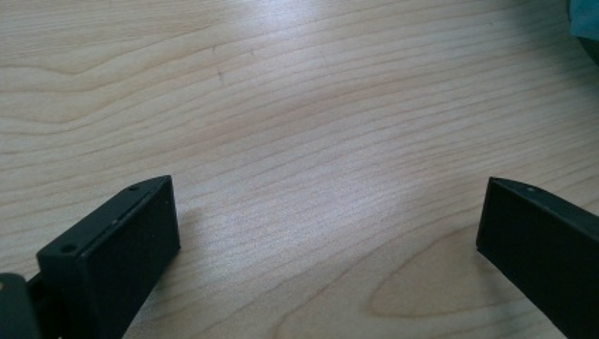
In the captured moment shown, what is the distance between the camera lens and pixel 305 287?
94 millimetres

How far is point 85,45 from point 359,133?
0.410ft

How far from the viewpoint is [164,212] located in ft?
0.25

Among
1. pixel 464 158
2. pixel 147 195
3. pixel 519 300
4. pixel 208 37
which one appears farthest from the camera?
pixel 208 37

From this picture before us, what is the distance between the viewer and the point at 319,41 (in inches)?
5.53

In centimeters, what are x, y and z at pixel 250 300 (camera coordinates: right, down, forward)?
(-1.5, 3.9, 9.2)

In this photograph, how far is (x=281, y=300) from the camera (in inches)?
3.64

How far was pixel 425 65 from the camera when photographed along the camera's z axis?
0.14 m

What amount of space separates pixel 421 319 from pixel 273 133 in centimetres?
7.9

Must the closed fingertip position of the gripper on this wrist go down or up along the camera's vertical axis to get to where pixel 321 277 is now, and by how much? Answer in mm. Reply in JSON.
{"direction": "down", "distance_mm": 26}

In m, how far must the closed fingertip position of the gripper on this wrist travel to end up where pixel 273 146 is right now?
0.03

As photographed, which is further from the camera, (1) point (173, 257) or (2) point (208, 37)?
(2) point (208, 37)

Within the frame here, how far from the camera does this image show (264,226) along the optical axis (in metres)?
0.10

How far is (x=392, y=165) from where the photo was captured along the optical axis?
0.371 feet

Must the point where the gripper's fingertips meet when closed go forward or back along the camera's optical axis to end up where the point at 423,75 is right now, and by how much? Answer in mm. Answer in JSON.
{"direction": "forward", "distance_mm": 20}

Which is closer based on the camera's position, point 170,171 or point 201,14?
point 170,171

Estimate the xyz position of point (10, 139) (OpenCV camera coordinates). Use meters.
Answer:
(-0.106, -0.011, 0.112)

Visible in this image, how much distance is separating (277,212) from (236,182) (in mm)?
18

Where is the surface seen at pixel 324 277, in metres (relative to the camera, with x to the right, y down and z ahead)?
(0.008, 0.034, 0.096)

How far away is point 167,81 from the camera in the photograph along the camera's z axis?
12.6 centimetres

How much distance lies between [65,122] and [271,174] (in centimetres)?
8.2

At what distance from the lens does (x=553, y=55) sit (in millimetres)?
142

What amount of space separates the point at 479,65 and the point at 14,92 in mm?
196

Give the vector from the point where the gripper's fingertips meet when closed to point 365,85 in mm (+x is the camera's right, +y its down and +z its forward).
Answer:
(18, -43, 16)

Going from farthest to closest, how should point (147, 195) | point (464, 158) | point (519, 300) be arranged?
point (464, 158)
point (519, 300)
point (147, 195)

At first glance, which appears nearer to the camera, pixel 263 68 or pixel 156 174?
pixel 156 174

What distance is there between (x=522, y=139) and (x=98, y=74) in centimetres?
17.4
